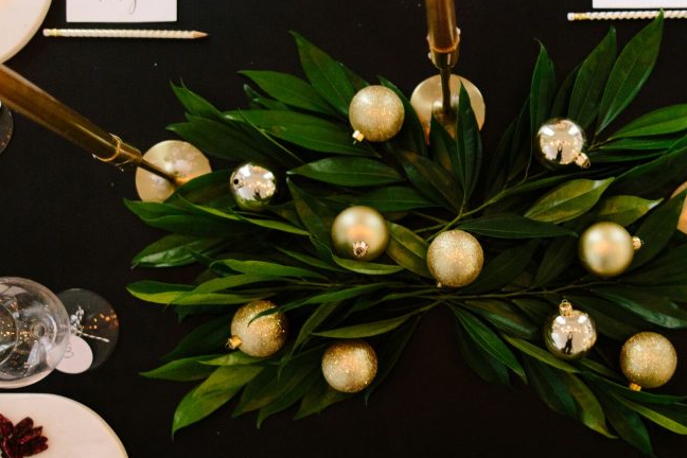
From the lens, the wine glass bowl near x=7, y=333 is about 35.0 in away.
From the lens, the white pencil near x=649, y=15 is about 38.1 in away.
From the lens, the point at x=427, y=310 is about 37.3 in away.
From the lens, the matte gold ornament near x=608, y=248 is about 34.3 in away.
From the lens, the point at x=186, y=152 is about 38.0 in away.
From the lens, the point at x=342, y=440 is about 38.5 in away.
